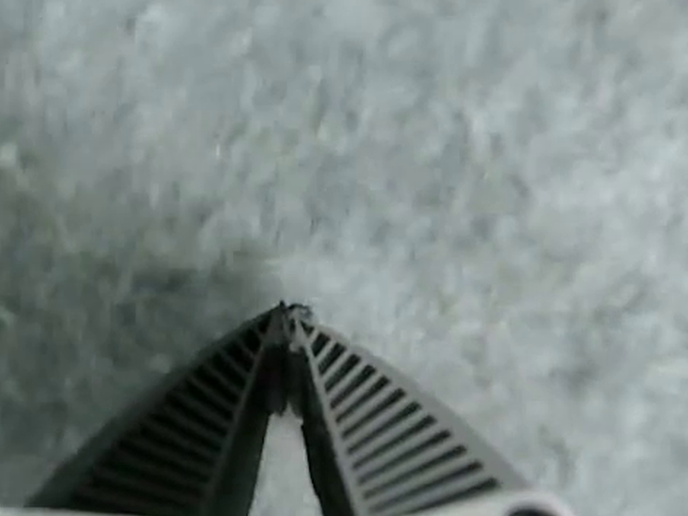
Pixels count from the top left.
farther from camera: pixel 120,480 than pixel 13,196? Return a boolean.
false
Would pixel 582,384 be more than 30 cm from the camera in this shot? Return a boolean.
false
I need the actual distance from pixel 505,382 to pixel 13,196, not the on-screen one. I need it in cm. Digits only.
11.0
Give the depth of pixel 435,226 relative to the camera. I need it in cm. Digits only.
14.0
Along the viewing direction, how far away is pixel 505,382, in cm? Digits only.
13.8
